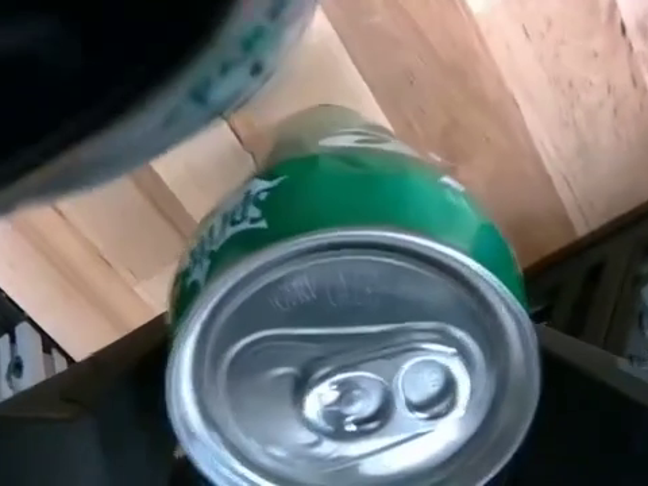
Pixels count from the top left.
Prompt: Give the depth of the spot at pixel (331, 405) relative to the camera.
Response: 2.8 in.

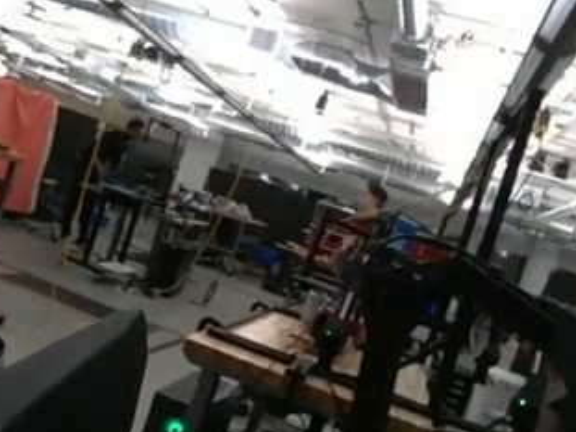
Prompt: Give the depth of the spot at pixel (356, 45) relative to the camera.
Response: 217.1 in.

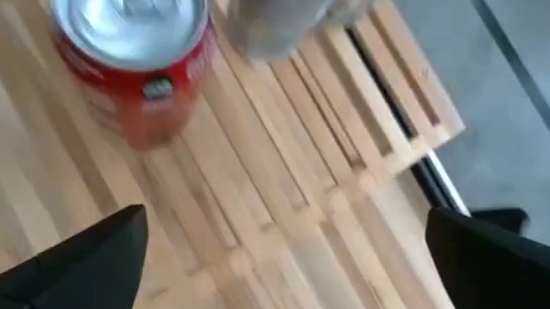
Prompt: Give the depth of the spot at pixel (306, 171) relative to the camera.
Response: 11.2 in.

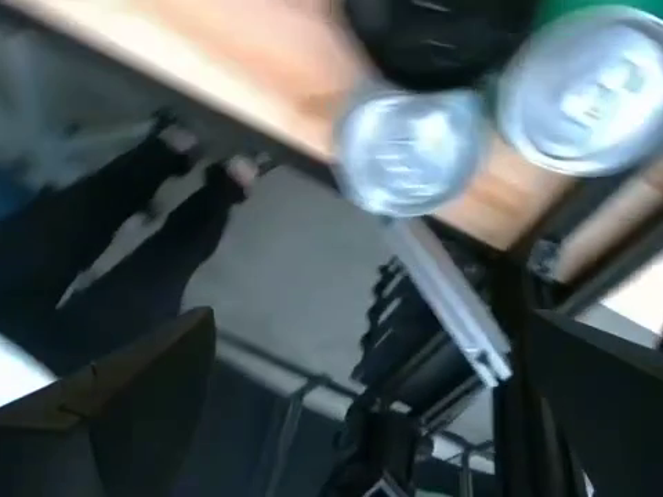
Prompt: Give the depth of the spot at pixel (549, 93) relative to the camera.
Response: 5.7 in.

